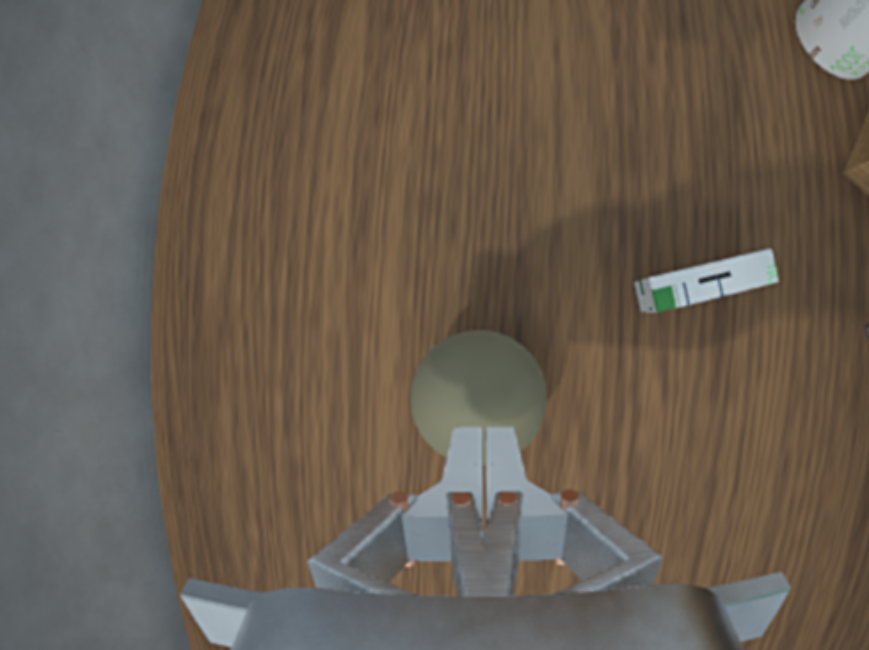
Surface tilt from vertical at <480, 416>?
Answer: 79 degrees.
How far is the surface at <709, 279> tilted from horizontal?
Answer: 0 degrees.
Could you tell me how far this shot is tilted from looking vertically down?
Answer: 14 degrees.
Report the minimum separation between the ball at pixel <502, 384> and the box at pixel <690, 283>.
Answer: 0.052 m.
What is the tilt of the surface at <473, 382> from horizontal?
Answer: 23 degrees.
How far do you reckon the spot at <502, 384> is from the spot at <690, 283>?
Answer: 0.083 m.
